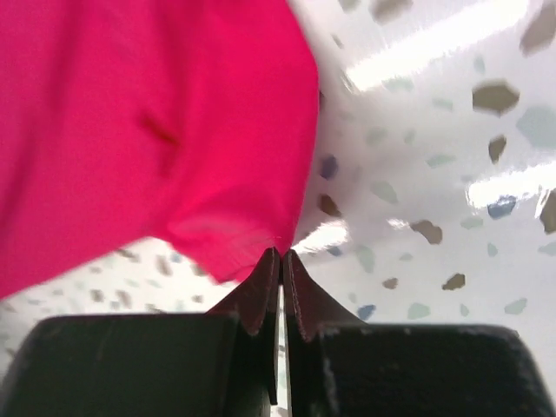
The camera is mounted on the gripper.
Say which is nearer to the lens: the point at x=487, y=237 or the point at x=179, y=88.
The point at x=487, y=237
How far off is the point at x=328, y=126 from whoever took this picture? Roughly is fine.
Roughly 8 inches
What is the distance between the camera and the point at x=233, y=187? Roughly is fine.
Roughly 9 inches
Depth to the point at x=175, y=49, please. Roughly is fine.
Roughly 9 inches
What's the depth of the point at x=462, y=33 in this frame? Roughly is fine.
Roughly 7 inches
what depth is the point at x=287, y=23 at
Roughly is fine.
Roughly 8 inches
